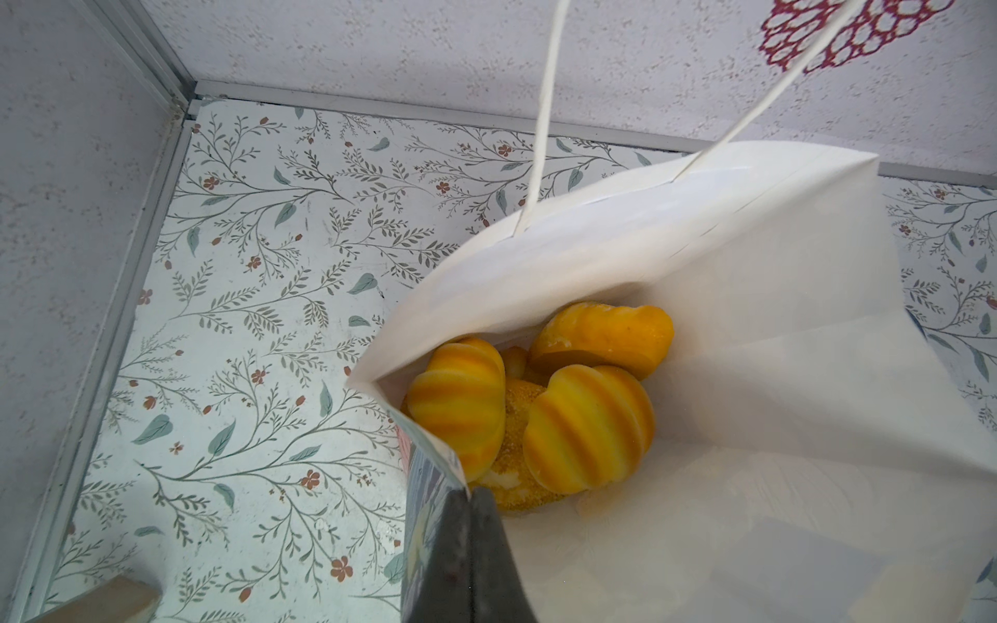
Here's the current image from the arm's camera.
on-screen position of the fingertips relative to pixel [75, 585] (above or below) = above
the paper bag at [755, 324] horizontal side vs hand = right
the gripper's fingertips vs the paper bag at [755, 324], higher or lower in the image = lower
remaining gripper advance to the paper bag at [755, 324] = 3.3 in
